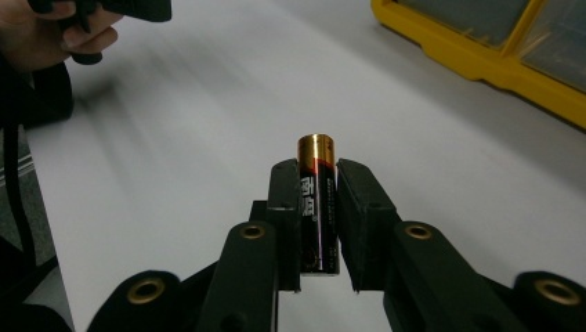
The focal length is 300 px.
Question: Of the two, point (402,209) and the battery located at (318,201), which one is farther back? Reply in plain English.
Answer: Comparing how far point (402,209) and the battery located at (318,201) are from the camera, the farther is point (402,209).

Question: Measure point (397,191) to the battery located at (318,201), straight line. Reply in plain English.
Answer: Measured point to point, point (397,191) and the battery located at (318,201) are 12.5 centimetres apart.

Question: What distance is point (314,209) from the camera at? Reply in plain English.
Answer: Judging by eye, point (314,209) is 9.5 centimetres from the camera.

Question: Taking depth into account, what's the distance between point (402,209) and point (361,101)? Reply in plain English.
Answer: Point (402,209) and point (361,101) sit about 10.4 centimetres from each other.

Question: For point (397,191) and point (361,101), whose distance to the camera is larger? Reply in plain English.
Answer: Of point (397,191) and point (361,101), the more distant from the viewpoint is point (361,101).

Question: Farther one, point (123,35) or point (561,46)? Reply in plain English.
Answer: Of point (123,35) and point (561,46), the more remote from the camera is point (123,35).

